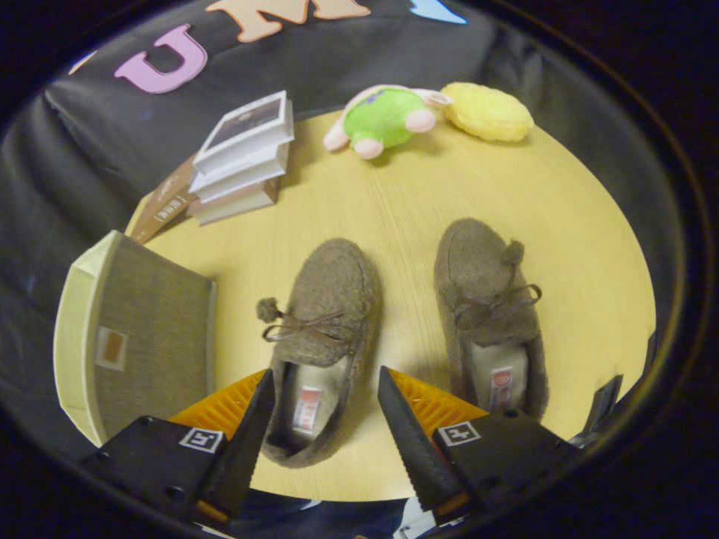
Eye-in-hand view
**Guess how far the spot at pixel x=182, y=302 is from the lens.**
Around 9.6 in.

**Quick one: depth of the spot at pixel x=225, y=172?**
Around 12.7 in.

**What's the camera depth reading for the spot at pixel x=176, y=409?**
Around 6.7 in.

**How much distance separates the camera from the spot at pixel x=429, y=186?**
Around 12.7 in.

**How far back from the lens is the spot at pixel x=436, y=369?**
Around 8.4 in.

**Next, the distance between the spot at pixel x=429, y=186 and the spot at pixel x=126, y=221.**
Around 40.6 in.

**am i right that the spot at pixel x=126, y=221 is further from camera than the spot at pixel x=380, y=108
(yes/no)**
Yes.

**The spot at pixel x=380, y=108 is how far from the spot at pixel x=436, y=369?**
Around 15.1 in.

